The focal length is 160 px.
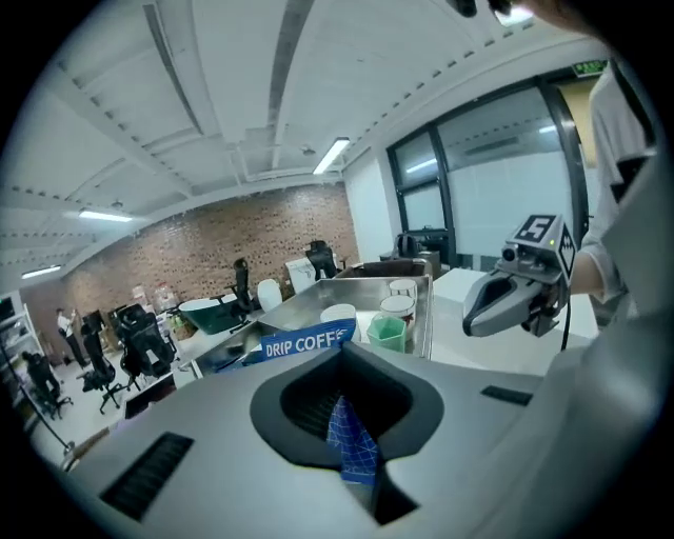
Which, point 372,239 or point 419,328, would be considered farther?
point 372,239

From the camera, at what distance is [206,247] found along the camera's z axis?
2.613m

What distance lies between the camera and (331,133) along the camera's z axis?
2.156m

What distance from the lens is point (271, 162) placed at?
8.390 ft

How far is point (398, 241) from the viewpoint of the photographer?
2.273m

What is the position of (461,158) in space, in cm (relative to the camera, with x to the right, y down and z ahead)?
(169.0, -150.4, 160.0)

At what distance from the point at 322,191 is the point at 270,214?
1.335 meters

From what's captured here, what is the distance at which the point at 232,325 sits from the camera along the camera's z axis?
2316 mm

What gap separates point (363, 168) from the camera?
2.910 meters

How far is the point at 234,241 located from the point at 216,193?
40.49 inches

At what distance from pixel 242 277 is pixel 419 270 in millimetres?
2219

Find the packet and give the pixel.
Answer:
[350, 447]

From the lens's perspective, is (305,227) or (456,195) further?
(305,227)

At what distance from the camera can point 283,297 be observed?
3350 millimetres

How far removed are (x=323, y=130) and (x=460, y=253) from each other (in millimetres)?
2888

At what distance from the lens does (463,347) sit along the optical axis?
45.14 inches

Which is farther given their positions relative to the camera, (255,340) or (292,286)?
(292,286)

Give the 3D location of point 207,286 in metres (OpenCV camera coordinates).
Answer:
(-2.661, 0.394, 2.696)
